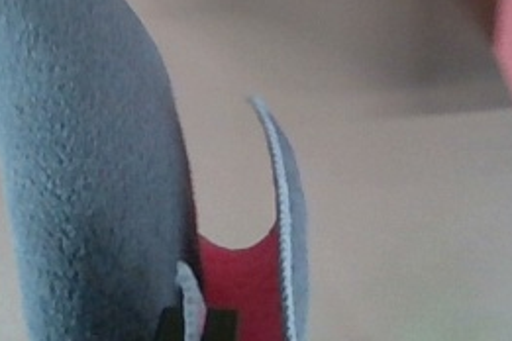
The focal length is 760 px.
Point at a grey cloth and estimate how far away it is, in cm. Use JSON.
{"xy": [77, 85], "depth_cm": 17.5}
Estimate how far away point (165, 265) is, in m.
0.170
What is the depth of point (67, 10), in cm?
18.2
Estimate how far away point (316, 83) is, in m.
0.510
